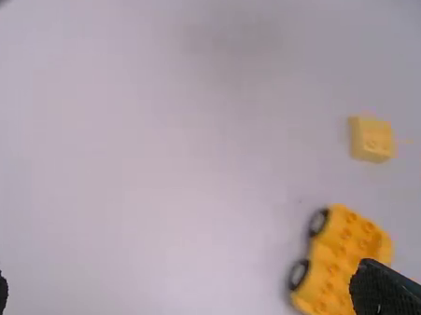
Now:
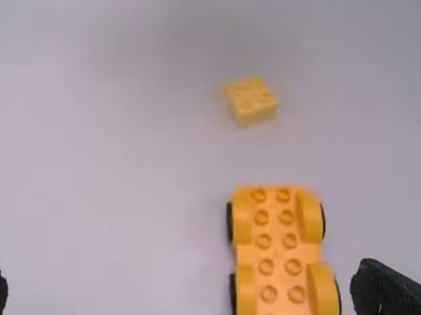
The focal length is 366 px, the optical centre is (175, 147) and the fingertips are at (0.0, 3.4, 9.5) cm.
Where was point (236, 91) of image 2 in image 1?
[368, 128]
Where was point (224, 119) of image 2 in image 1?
[342, 146]
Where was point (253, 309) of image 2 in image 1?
[312, 291]
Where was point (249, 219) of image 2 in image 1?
[337, 230]
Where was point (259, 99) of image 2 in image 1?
[383, 144]
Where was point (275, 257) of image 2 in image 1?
[342, 266]
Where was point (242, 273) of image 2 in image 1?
[316, 264]
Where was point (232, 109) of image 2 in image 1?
[356, 141]
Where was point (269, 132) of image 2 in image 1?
[373, 173]
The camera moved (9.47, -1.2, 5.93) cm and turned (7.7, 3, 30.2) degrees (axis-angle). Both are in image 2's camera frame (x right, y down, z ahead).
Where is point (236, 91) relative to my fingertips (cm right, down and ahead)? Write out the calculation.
In image 1: (368, 128)
Lens distortion: small
Without the rotation = (368, 128) rotated by (-7.7, -3, -30.2) degrees = (321, 89)
Shift in x = 321 - 236 = 85 px
Pixels from centre = 321 - 175 = 146 px
Depth = (focal length * move right - pixels from centre * move ahead) / shift = (366 * 9.47 - 146 * 5.93) / 85 = (3466.02 - 865.78) / 85 = 2600.24 / 85 = 30.6 cm
Right of the camera = (x - centre x) * depth / focal length = (236 - 175) * 30.6 / 366 = 5.1 cm
Down from the camera = (y - centre y) * depth / focal length = (91 - 147) * 30.6 / 366 = -4.7 cm
From the fingertips = (right, down, depth) - fingertips = (5.1, -4.7, 30.6) - (0.0, 3.4, 9.5) = (5.1, -8.1, 21.1) cm
If I closed now, would that point be between the fingertips? no
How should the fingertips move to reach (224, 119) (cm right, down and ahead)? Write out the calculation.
In image 1: (342, 146)
Lens distortion: small
Without the rotation = (342, 146) rotated by (-7.7, -3, -30.2) degrees = (309, 116)
Shift in x = 309 - 224 = 85 px
Pixels from centre = 309 - 175 = 134 px
Depth = (focal length * move right - pixels from centre * move ahead) / shift = (366 * 9.47 - 134 * 5.93) / 85 = (3466.02 - 794.62) / 85 = 2671.4 / 85 = 31.4 cm
Right of the camera = (x - centre x) * depth / focal length = (224 - 175) * 31.4 / 366 = 4.2 cm
Down from the camera = (y - centre y) * depth / focal length = (119 - 147) * 31.4 / 366 = -2.4 cm
From the fingertips = (right, down, depth) - fingertips = (4.2, -2.4, 31.4) - (0.0, 3.4, 9.5) = (4.2, -5.8, 21.9) cm
If I closed now, would that point be between the fingertips? no
